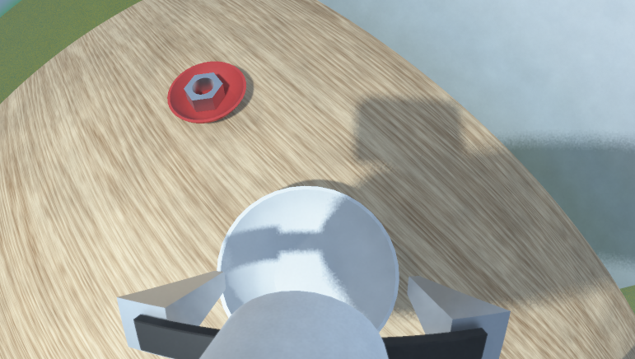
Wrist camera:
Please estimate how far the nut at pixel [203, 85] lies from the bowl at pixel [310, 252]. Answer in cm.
21.9 cm
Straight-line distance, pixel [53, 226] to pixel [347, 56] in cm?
42.1 cm
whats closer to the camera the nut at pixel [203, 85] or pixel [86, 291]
pixel [86, 291]
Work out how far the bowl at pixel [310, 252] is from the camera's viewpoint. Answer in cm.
25.9 cm
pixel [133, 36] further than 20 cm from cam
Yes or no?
yes
